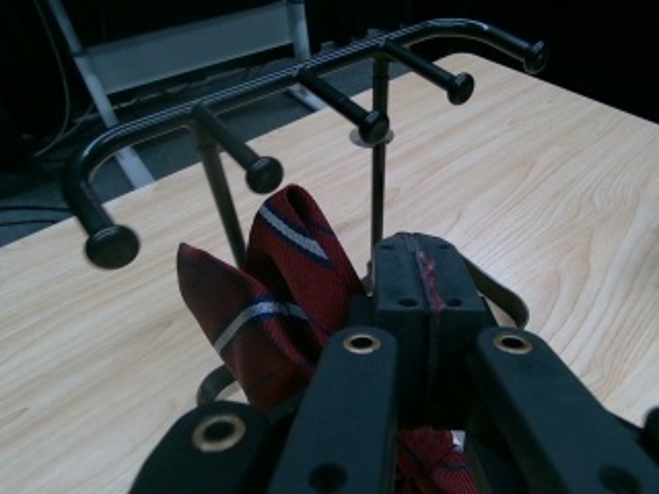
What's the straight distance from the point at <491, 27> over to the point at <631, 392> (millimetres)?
231 millimeters.

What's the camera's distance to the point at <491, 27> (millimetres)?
200 millimeters.

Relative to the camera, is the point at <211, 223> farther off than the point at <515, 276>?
Yes.

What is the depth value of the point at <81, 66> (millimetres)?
1394 millimeters.

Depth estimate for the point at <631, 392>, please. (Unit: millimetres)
262 millimeters.

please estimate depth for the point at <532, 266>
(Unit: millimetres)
339 millimeters.

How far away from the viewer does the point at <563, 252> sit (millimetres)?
347 millimeters.

